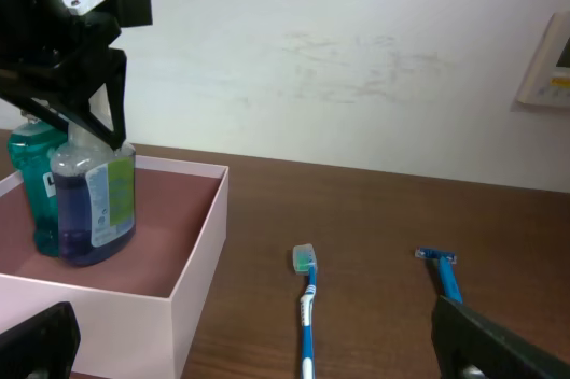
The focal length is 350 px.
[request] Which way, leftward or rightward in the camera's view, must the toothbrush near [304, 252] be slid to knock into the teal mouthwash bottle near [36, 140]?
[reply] leftward
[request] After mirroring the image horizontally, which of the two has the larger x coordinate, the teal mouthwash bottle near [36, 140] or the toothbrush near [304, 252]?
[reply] the teal mouthwash bottle
